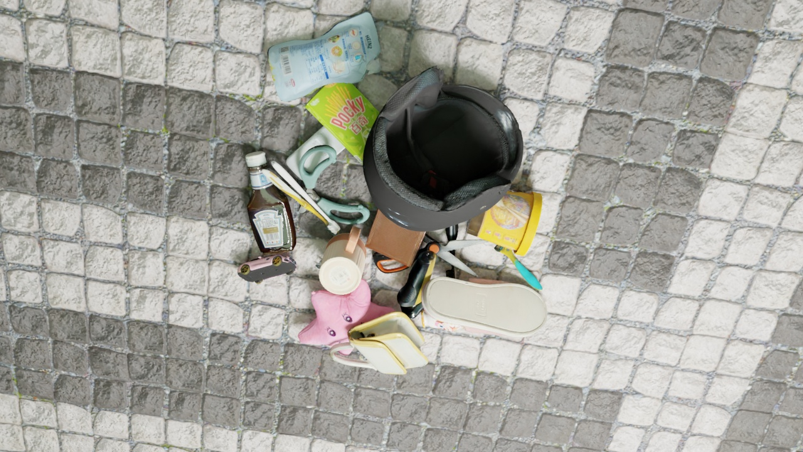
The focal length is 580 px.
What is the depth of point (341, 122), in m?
1.00
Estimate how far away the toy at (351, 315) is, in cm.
115.4
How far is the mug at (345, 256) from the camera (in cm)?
108.8
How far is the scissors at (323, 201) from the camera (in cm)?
106.2
